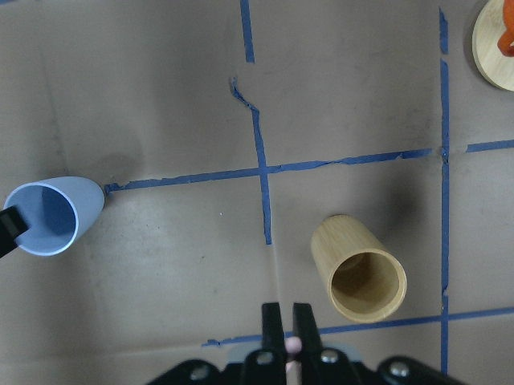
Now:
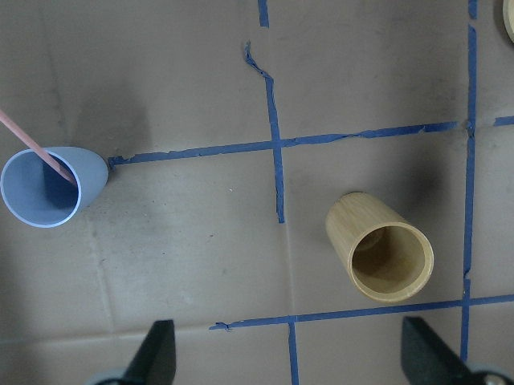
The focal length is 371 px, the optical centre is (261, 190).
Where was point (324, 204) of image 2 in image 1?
[309, 227]
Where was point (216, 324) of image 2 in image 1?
[208, 341]
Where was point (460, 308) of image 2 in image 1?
[439, 323]
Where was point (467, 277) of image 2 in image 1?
[445, 293]
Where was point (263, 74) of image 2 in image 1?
[249, 106]
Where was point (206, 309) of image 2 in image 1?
[198, 326]
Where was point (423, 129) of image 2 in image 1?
[400, 156]
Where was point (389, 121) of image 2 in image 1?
[369, 149]
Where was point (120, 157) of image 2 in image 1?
[115, 184]
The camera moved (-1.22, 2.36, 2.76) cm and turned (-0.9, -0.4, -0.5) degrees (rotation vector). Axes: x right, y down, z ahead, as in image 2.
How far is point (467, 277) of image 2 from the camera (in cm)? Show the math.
In image 1: (445, 293)
Lens distortion: small
Without the rotation = (445, 293) rotated by (0.9, 0.4, 0.5) degrees = (447, 289)
Disparity in x = 447 - 467 = -20 px
Pixels from centre = 447 - 261 = 186 px
Depth = (focal length * move right - pixels from centre * move ahead) / disparity = (371 * (-1.22) - 186 * 2.76) / (-20) = (-452.62 - 513.36) / (-20) = -965.98 / (-20) = 48.3 cm
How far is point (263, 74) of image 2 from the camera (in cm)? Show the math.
In image 1: (249, 106)
Lens distortion: small
Without the rotation = (249, 106) rotated by (0.9, 0.4, 0.5) degrees = (252, 100)
Disparity in y = 100 - 74 = 26 px
Pixels from centre = 100 - 190 = -90 px
Depth = (focal length * move down - pixels from centre * move ahead) / disparity = (371 * 2.36 - (-90) * 2.76) / 26 = (875.56 - (-248.4)) / 26 = 1123.96 / 26 = 43.2 cm
